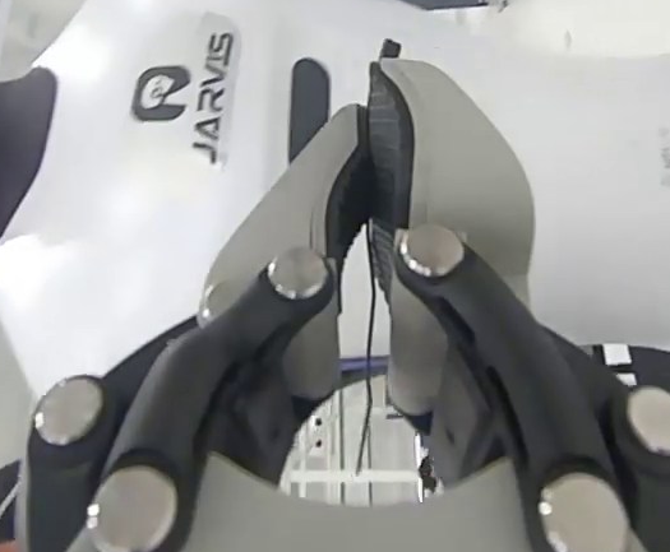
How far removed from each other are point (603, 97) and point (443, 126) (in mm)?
332

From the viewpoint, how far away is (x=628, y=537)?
0.208 ft

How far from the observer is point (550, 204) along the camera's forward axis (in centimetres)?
36.6

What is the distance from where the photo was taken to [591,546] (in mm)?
62

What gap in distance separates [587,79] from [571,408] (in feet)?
1.221

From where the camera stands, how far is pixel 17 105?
1.167 feet

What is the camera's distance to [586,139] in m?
0.368

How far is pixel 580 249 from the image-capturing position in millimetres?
375

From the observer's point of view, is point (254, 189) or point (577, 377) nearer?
point (577, 377)

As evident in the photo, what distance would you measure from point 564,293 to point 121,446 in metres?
0.362

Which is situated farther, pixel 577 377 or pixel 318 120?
pixel 318 120

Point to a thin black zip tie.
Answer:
(373, 321)

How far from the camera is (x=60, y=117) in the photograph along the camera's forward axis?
33.2cm

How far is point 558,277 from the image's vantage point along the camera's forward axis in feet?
1.256

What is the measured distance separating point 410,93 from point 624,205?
312mm

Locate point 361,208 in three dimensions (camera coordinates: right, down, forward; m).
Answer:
(0.007, -0.013, 0.116)

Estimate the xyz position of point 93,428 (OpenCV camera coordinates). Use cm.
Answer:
(-2.7, 1.7, 7.7)

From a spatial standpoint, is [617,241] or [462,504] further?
[617,241]
